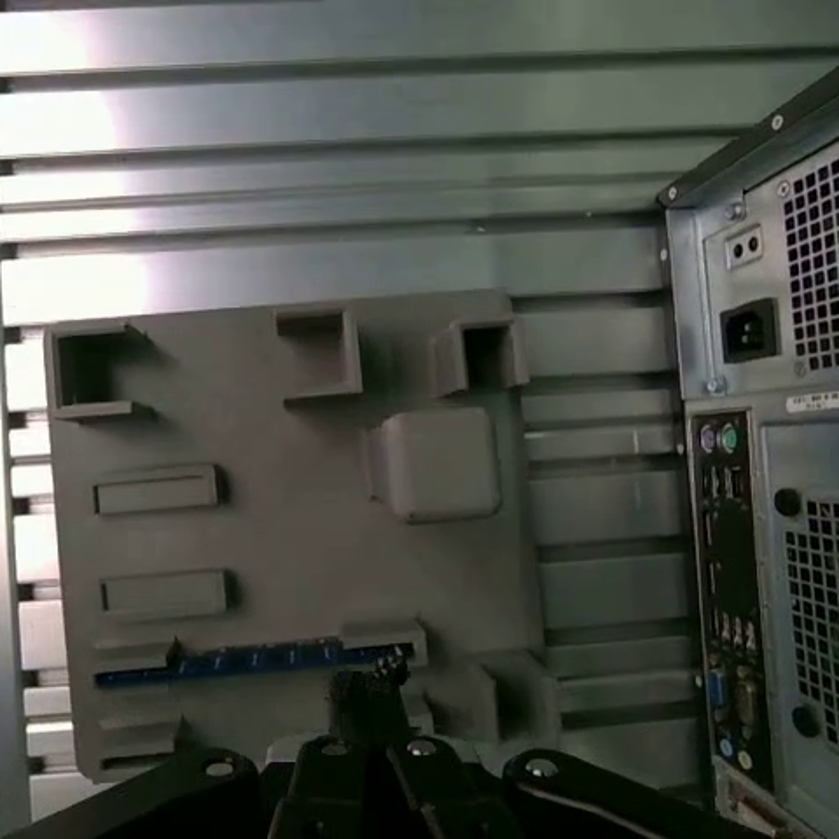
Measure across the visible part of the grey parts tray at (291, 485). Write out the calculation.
True size ~ 21.2 cm
Opposite edges: (61, 552), (524, 516)
Apparent size = sqrt((524 - 61)**2 + (552 - 516)**2) = 464 px
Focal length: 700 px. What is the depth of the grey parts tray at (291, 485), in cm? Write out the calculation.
Depth = focal length * true size / apparent size = 700 * 21.2 / 464 = 32.0 cm
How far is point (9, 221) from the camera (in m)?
0.32
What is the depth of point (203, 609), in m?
0.30
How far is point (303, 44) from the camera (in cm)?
33.0
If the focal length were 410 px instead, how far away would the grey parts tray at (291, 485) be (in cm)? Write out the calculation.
Depth = focal length * true size / apparent size = 410 * 21.2 / 464 = 18.7 cm
